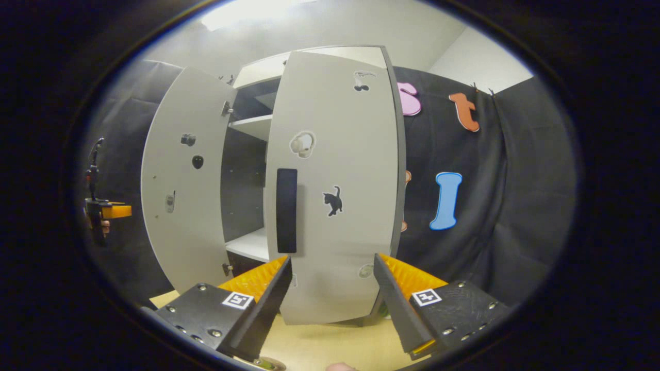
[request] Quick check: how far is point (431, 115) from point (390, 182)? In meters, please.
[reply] 0.648 m
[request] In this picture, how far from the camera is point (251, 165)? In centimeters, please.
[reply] 60.4 cm
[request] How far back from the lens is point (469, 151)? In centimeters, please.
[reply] 62.7 cm
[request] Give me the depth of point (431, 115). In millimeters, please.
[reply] 651 mm
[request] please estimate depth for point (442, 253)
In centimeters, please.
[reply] 70.2 cm
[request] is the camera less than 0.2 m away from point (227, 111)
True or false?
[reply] false
